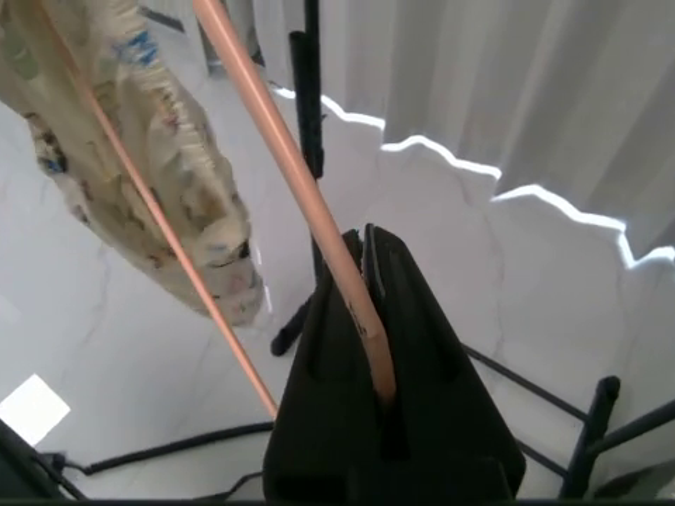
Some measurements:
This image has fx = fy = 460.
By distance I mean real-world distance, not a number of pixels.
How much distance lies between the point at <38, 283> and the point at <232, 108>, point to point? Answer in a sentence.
The direct distance between the point at <38, 283> and the point at <232, 108> works out to 0.9 m.
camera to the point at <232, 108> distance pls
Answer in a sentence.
From the lens, the point at <232, 108> is about 1.7 m away.
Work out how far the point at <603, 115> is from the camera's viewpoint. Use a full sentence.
The distance between the camera and the point at <603, 115> comes out to 1.2 m.
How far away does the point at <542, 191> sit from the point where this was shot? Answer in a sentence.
Along the camera's viewing axis, the point at <542, 191> is 1.4 m out.
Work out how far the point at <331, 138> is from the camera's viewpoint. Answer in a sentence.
The picture puts the point at <331, 138> at a depth of 1.6 m.
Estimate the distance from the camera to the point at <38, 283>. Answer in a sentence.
From the viewpoint of this photo, the point at <38, 283> is 1.3 m away.
